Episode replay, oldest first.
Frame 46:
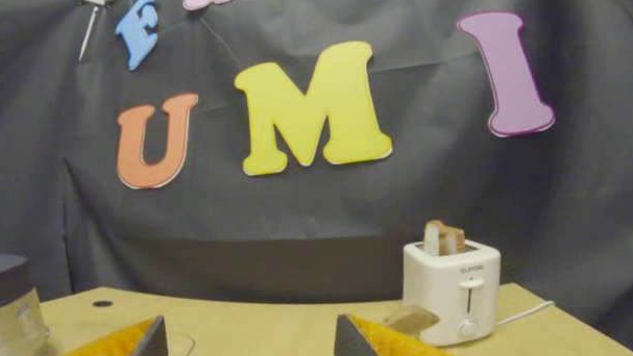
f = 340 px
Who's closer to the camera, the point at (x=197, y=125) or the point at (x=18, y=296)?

point at (x=18, y=296)

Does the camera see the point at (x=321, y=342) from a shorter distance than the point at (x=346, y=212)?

Yes

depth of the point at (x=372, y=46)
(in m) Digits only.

0.716

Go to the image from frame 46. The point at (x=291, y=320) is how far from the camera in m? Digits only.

0.642

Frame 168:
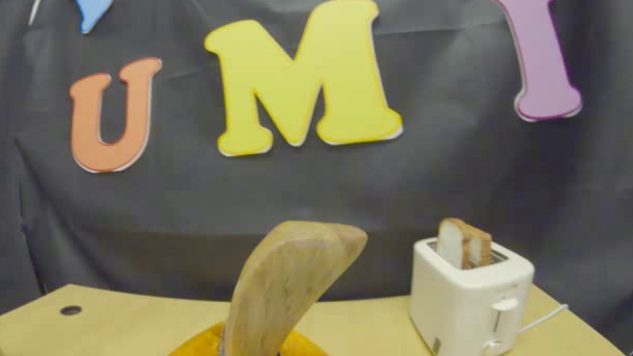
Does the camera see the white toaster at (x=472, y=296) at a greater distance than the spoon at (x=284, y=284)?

Yes

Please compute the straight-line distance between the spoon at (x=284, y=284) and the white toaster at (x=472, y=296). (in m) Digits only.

0.362

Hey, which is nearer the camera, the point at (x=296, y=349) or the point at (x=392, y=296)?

point at (x=296, y=349)

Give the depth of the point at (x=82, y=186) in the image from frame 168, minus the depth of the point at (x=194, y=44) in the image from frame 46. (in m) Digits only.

-0.180

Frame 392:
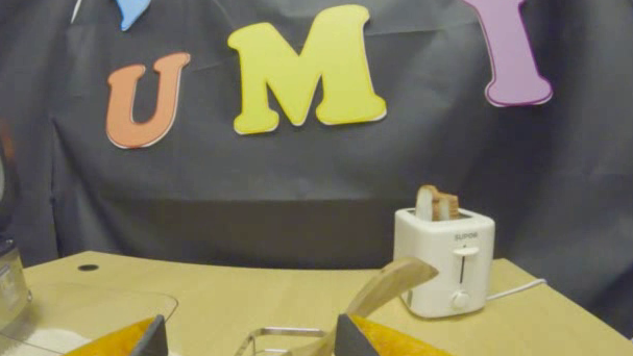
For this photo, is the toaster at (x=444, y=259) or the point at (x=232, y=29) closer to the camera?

toaster at (x=444, y=259)

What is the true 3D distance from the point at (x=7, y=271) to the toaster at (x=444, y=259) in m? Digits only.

0.599

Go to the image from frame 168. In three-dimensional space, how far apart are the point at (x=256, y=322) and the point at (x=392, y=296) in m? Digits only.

0.609

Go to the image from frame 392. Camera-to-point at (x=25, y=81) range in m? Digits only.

0.881

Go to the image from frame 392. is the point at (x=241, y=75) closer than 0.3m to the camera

No

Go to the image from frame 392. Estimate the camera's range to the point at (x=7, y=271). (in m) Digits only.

0.290

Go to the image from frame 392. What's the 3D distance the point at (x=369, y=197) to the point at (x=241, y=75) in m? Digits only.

0.438

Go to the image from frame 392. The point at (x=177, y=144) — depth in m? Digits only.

0.830

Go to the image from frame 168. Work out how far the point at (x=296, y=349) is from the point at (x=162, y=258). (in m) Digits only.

0.693

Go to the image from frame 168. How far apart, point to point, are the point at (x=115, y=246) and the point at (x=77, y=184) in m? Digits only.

0.220

